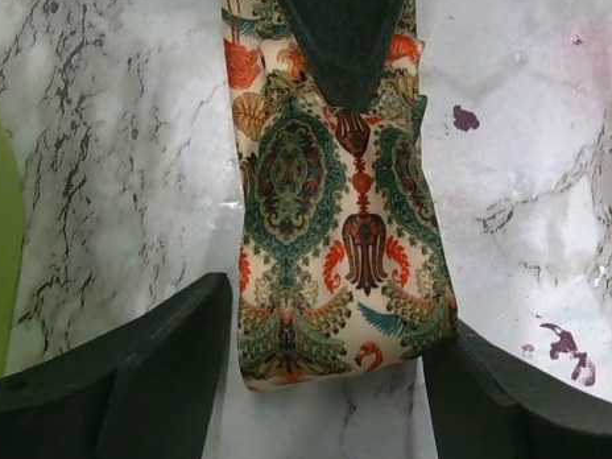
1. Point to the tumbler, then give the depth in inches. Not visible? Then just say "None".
None
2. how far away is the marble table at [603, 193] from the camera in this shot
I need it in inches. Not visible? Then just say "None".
6.5 inches
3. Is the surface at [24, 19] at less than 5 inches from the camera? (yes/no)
no
